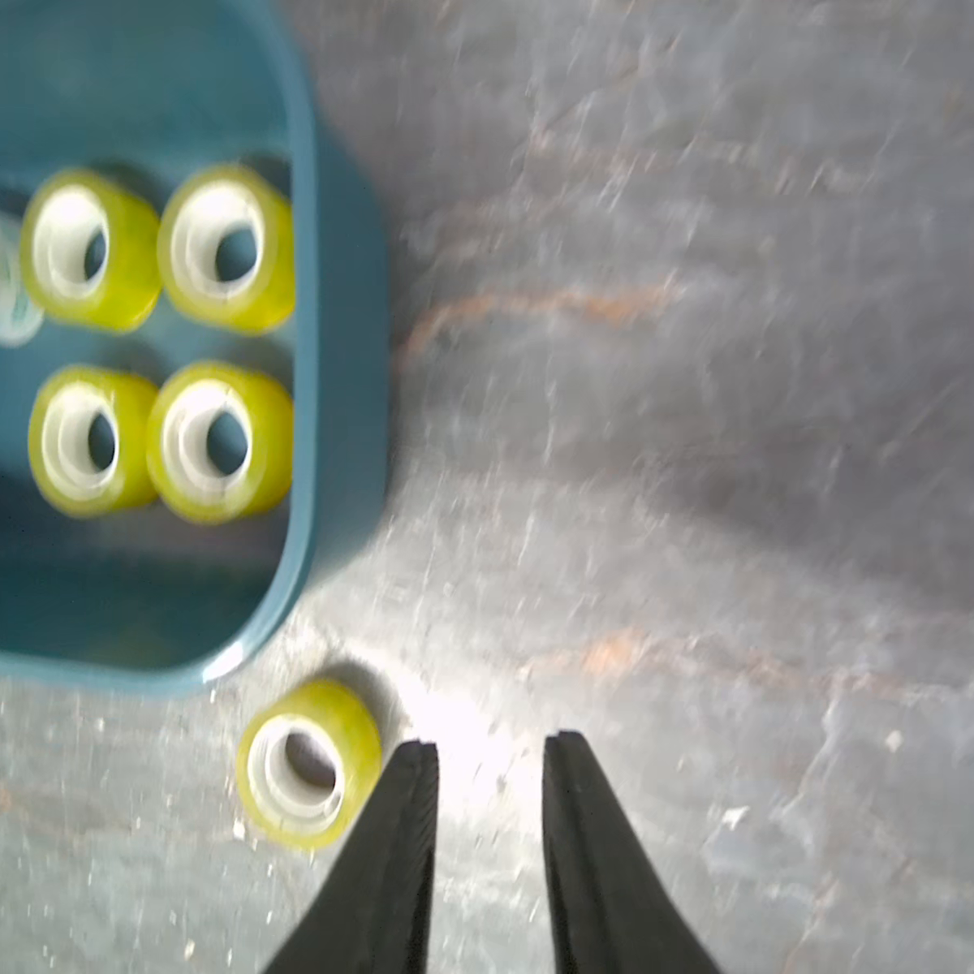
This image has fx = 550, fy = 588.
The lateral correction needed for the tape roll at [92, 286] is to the left.
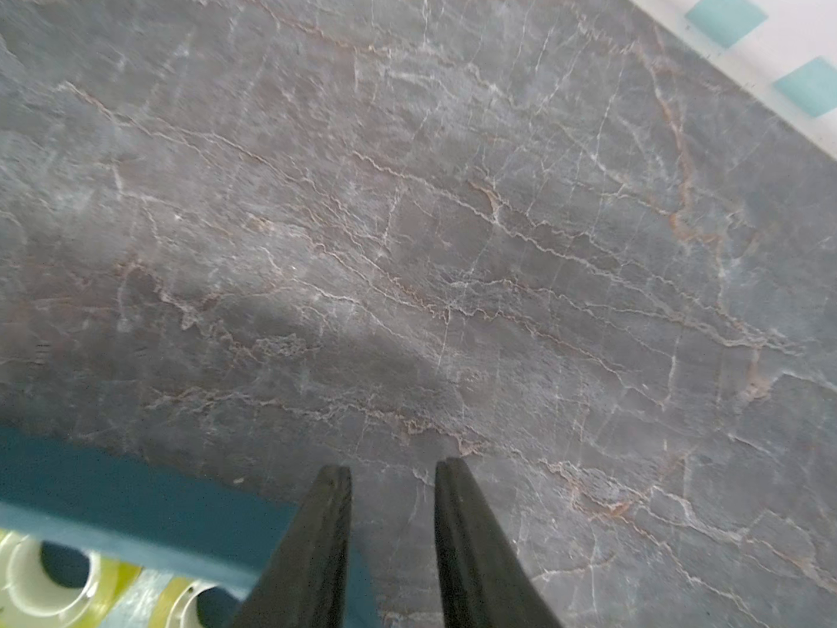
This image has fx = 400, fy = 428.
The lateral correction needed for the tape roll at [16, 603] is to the left.
